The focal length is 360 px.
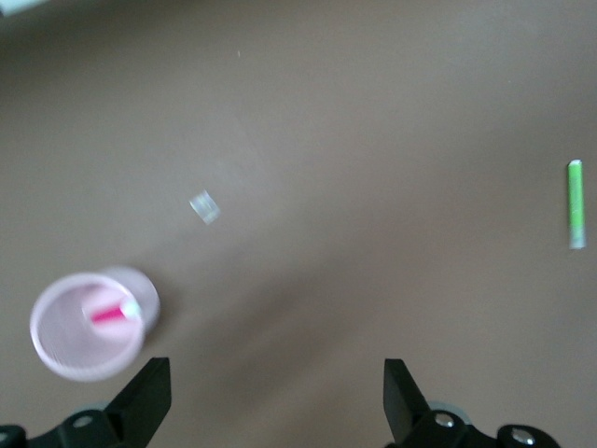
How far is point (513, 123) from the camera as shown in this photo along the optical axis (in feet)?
1.647

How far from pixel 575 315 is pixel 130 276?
60.8 cm

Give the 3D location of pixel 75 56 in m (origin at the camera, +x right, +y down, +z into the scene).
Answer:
(-0.242, -0.183, 0.382)

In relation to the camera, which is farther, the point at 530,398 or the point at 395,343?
the point at 530,398

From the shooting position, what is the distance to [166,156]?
1.328 feet

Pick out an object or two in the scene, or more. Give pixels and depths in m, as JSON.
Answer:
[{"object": "pink cup", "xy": [91, 329], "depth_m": 0.355}]

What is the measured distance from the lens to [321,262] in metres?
0.446

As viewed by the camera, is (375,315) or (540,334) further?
(540,334)

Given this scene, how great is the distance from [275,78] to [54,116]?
244 millimetres

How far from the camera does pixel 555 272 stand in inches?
20.47

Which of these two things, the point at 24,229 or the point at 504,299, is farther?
the point at 504,299

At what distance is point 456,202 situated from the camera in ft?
1.594

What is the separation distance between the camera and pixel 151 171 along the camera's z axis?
15.82 inches

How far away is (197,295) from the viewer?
0.415 meters

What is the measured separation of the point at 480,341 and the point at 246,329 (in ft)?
1.055

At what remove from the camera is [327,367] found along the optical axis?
0.450 meters

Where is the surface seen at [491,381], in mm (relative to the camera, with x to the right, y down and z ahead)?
(265, 214, 500)

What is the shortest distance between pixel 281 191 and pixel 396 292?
19.8cm
